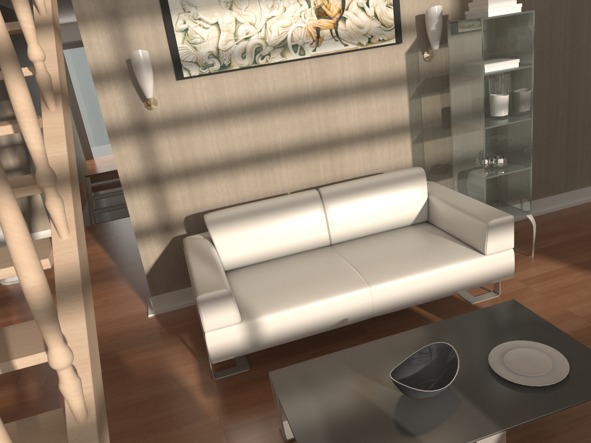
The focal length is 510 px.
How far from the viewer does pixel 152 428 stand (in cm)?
247

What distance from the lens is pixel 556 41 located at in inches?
151

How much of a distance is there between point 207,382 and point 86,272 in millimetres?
1398

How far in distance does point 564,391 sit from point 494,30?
2.40 m

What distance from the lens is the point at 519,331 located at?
227cm

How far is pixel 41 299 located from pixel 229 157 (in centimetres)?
236

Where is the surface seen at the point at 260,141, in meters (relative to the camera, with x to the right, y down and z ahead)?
(-0.23, -0.54, 3.43)

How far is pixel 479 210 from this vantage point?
9.63ft

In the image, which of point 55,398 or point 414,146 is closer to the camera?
point 55,398

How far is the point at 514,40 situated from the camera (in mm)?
3212

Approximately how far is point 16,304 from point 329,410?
10.2ft

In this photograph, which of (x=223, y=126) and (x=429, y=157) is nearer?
(x=223, y=126)

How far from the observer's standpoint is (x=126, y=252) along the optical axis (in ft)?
15.6

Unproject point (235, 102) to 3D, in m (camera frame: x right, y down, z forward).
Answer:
(-0.39, -0.77, 3.30)

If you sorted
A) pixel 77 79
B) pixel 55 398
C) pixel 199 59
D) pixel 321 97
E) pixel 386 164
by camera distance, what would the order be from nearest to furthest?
pixel 55 398
pixel 199 59
pixel 321 97
pixel 386 164
pixel 77 79

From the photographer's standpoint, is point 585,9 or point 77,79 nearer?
point 585,9

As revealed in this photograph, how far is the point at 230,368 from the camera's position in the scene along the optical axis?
2823 millimetres

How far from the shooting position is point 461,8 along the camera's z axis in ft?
11.6

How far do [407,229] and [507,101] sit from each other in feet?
3.46

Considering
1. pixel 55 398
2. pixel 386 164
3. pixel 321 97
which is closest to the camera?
pixel 55 398

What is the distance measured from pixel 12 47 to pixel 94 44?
1794mm

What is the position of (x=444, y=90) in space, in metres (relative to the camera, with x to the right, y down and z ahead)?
(1.08, -0.94, 3.69)

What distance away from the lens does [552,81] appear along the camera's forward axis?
3916 mm
